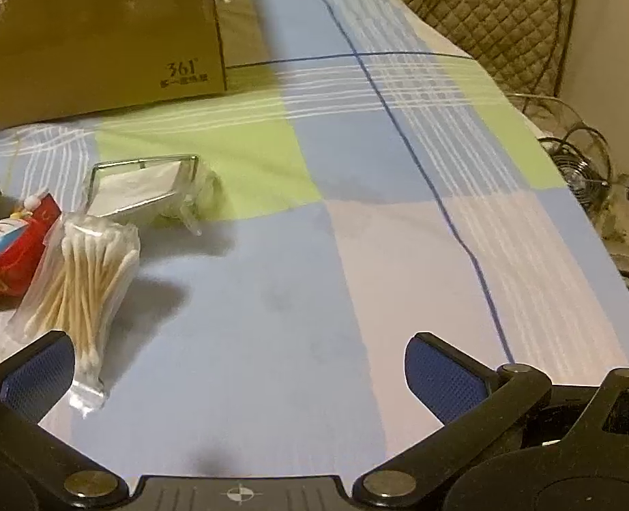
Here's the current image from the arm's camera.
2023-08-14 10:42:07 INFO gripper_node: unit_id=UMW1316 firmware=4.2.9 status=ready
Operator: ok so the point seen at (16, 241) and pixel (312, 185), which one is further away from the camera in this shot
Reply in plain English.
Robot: Pixel (312, 185) sits farther back.
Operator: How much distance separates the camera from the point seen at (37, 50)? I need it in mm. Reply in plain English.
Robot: Maybe 304mm.
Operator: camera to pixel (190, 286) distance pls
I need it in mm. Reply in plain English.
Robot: Its depth is about 270mm.
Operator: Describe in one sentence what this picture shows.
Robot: A robot gripper's open jaws are over a blue, green and pale pink checked cloth, with a bag of cotton swabs, a clear plastic package, a red item and a cardboard box on it.
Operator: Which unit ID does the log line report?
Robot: The log line reports the unit ID UMW1316.
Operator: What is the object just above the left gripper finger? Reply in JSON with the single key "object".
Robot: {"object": "bag of cotton swabs"}
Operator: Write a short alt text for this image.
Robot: Gripper view of a checked cloth with small packaged items on the left and a cardboard box behind them.
